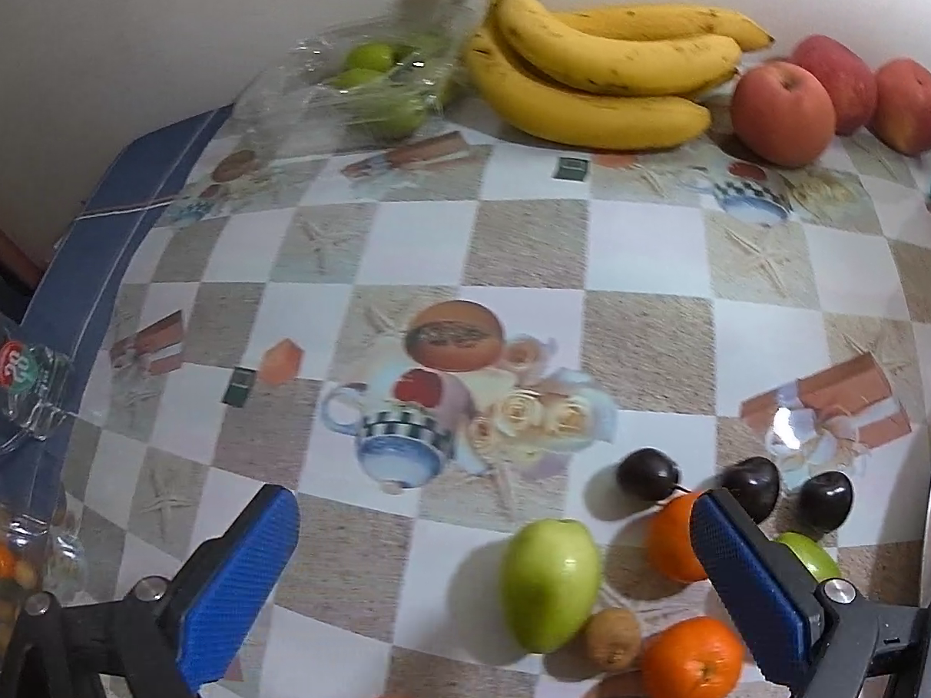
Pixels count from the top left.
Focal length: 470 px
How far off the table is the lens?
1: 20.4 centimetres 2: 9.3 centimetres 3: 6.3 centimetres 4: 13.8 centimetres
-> 1
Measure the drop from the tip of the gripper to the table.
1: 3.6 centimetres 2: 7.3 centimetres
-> 2
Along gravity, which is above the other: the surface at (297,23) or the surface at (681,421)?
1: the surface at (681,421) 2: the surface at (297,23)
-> 2
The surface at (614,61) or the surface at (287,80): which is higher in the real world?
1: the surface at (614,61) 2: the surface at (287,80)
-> 1
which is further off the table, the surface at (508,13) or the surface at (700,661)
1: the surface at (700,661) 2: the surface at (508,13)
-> 2
